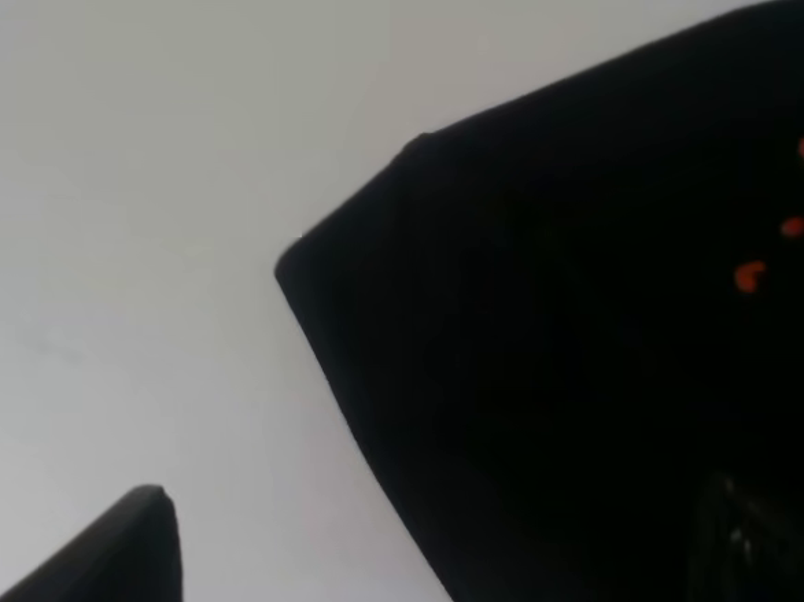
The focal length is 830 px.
What's the approach-axis offset to the dark cloth seen at (x=546, y=358) from the fingertips?
[a] 8.0cm
[b] 4.0cm
a
right of the claw: the dark cloth seen at (x=546, y=358)?
[a] No
[b] Yes
b
